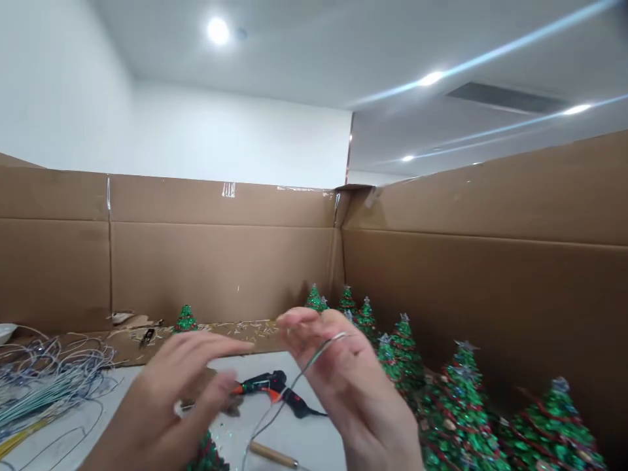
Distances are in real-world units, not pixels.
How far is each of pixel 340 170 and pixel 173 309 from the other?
2.224 meters

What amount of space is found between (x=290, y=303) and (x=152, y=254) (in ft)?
1.753

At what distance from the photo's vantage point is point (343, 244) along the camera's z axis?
0.829 meters

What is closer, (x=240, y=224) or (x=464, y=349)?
(x=464, y=349)

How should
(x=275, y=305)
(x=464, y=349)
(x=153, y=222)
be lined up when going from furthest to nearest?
(x=275, y=305)
(x=153, y=222)
(x=464, y=349)

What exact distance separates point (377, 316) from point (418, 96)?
251.4cm

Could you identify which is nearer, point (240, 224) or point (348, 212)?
point (240, 224)

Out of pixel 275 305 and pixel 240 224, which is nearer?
pixel 240 224

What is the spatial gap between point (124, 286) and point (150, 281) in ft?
0.252

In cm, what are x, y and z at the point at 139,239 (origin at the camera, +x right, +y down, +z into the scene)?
(-51.0, 1.5, 50.2)

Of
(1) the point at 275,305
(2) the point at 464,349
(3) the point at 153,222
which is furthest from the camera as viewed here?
(1) the point at 275,305

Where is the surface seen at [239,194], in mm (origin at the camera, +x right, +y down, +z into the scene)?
(-233, -174, 618)

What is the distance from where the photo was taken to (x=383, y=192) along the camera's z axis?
0.683 metres

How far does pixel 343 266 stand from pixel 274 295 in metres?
0.300

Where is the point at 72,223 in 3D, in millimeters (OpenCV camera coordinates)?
(-657, -46, 418)

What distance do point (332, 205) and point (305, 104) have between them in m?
1.452

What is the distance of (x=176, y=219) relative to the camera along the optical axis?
54.5 cm

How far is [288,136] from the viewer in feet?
5.401

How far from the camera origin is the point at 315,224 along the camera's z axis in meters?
0.768

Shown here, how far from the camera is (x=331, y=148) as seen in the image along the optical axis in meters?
2.027

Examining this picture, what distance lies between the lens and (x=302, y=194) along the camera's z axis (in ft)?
2.357

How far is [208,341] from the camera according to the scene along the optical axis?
6.14 inches

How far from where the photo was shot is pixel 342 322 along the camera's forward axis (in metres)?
0.182
